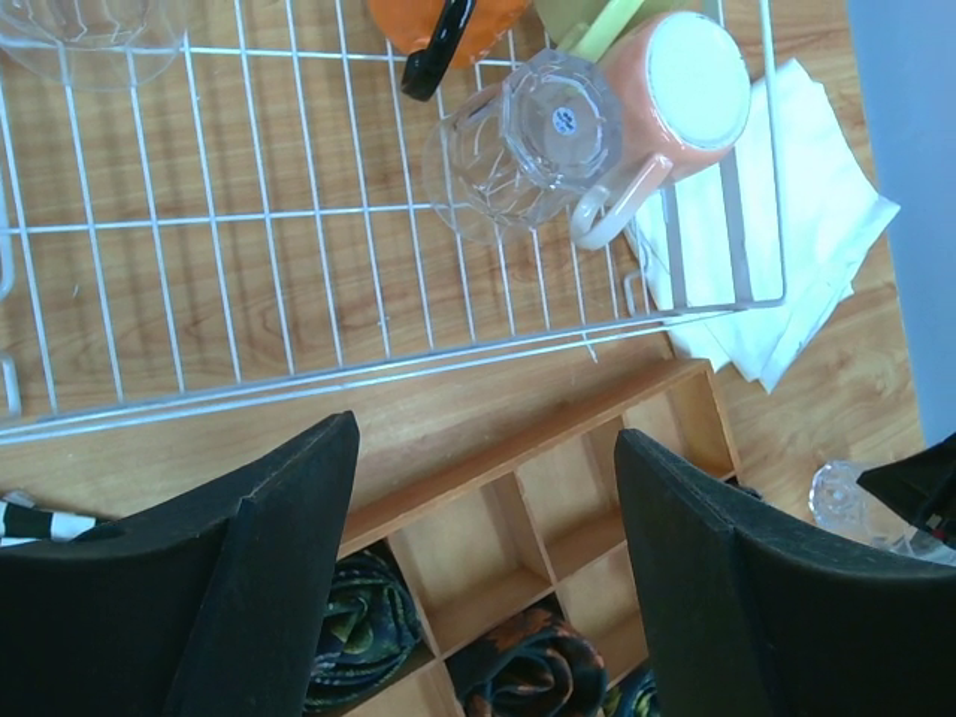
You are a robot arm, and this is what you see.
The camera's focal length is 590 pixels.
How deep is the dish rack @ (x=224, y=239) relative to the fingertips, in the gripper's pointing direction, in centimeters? ~18.4 centimeters
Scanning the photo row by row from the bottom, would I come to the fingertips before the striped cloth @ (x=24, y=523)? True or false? false
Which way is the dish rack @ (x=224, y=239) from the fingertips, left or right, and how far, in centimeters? left 15.4 centimeters
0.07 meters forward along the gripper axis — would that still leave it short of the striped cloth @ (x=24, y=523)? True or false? false
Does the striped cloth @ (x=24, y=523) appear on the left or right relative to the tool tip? left
